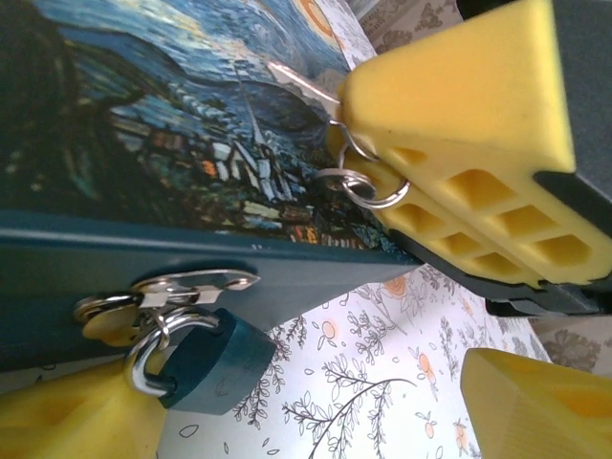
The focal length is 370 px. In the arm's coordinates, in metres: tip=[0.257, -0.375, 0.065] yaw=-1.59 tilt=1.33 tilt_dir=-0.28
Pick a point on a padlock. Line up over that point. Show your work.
Padlock: pixel (210, 359)
Spot straight below the gripper: (316, 366)
Error right in the image ≈ -0.026 m
Error up in the image ≈ -0.003 m
Image right, in the arm's axes = (cos(yaw), sin(yaw)) = (cos(-1.59), sin(-1.59)) = (-0.019, -1.000)
Image up, in the arm's axes = (-sin(yaw), cos(yaw)) = (1.000, -0.019)
Move = error right × image right + error up × image up = -0.026 × (-0.019, -1.000) + (-0.003) × (1.000, -0.019) = (-0.003, 0.026) m
Goal = tip + move = (0.257, -0.375) + (-0.003, 0.026) = (0.254, -0.349) m
Length of the move = √((-0.003)² + 0.026²) = 0.026 m
Lined up to begin with (within 0.02 m)? 0.026 ≥ 0.02, so no
